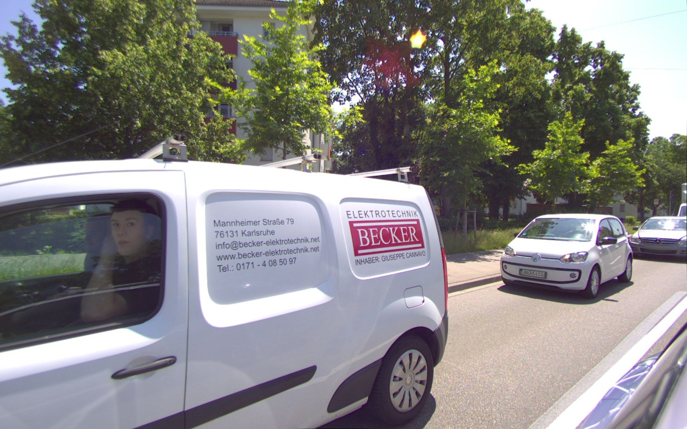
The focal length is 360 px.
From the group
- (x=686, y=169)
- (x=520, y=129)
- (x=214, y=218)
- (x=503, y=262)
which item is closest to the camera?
(x=214, y=218)

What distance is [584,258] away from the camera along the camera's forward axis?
20.1ft

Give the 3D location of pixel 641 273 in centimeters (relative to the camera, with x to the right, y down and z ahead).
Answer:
(740, 149, 868)

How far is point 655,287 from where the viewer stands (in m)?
7.10

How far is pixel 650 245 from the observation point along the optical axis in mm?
11657

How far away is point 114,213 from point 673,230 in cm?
1594

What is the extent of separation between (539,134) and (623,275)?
59.0 ft

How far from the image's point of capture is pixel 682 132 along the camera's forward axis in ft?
157

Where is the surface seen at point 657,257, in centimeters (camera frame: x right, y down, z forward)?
(1061, 152, 1184)

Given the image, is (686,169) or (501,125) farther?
(686,169)

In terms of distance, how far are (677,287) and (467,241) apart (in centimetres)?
586

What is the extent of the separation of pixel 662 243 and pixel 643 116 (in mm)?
26771

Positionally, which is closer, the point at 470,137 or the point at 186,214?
the point at 186,214

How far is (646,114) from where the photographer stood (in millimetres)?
34044

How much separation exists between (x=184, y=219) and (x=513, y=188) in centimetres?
2644

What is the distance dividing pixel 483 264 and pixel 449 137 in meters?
5.71

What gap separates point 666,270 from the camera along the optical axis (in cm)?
923

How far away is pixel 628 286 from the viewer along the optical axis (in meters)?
7.20

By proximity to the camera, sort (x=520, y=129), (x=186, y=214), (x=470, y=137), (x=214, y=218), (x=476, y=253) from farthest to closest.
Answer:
(x=520, y=129) > (x=470, y=137) > (x=476, y=253) > (x=214, y=218) > (x=186, y=214)

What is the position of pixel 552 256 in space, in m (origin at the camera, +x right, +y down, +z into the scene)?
(3.87, 0.80, 6.44)

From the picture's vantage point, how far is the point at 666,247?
11.4 meters

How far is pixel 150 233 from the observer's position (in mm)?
1709

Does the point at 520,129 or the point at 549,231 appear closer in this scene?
the point at 549,231
